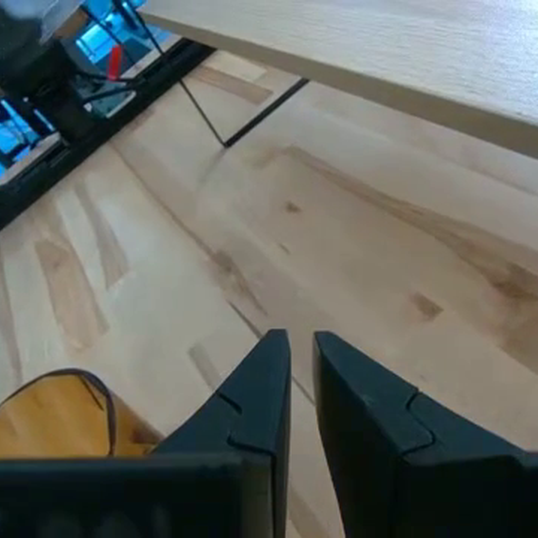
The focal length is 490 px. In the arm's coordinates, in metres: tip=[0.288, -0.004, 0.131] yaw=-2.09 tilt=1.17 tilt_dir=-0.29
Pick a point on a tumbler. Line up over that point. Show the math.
Tumbler: pixel (53, 422)
Where the gripper would land: (458, 523)
Offset right in the picture ≈ -0.138 m
Offset up in the picture ≈ 0.033 m
Picture right, in the arm's axes = (cos(yaw), sin(yaw)) = (cos(-2.09), sin(-2.09)) = (-0.496, -0.868)
Picture up, in the arm's axes = (-sin(yaw), cos(yaw)) = (0.868, -0.496)
Move = offset right × picture right + offset up × picture up = -0.138 × (-0.496, -0.868) + 0.033 × (0.868, -0.496) = (0.097, 0.103) m
Target = tip + move = (0.288, -0.004) + (0.097, 0.103) = (0.385, 0.099) m
Length of the move = √(0.097² + 0.103²) = 0.141 m
Already lined up (within 0.02 m)? 0.141 ≥ 0.02, so no
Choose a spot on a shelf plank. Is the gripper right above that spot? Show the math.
Shelf plank: pixel (464, 60)
Where the gripper would land: (458, 523)
Offset right in the picture ≈ 0.057 m
Offset up in the picture ≈ 0.084 m
Picture right, in the arm's axes = (cos(yaw), sin(yaw)) = (cos(-2.09), sin(-2.09)) = (-0.496, -0.868)
Picture up, in the arm's axes = (-sin(yaw), cos(yaw)) = (0.868, -0.496)
Move = offset right × picture right + offset up × picture up = 0.057 × (-0.496, -0.868) + 0.084 × (0.868, -0.496) = (0.045, -0.091) m
Target = tip + move = (0.288, -0.004) + (0.045, -0.091) = (0.333, -0.095) m
Length of the move = √(0.045² + (-0.091)²) = 0.102 m
Lined up (within 0.02 m)? 0.102 ≥ 0.02, so no
